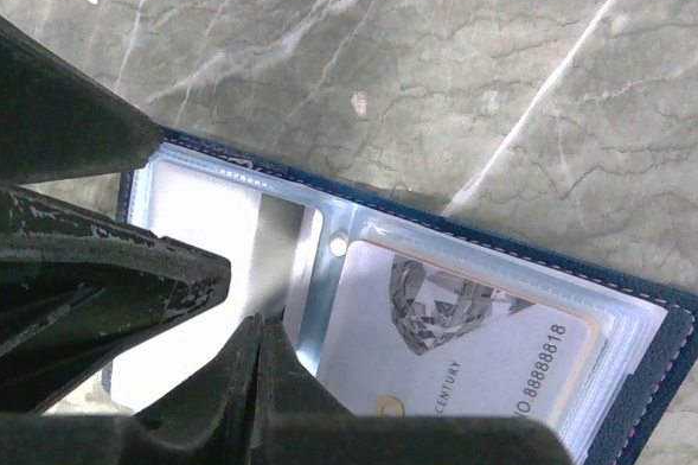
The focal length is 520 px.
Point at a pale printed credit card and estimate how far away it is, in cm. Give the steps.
Pixel: (441, 346)
Edge pixels: (331, 317), (569, 400)
Size in pixels = sqrt((569 - 331)^2 + (400 - 317)^2) = 252 px
Physical size: about 5.6 cm
Depth = focal length * physical size / size in pixels = 520 * 5.6 / 252 = 11.6 cm
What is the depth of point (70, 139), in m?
0.133
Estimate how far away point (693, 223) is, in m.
0.103
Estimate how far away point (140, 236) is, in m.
0.095
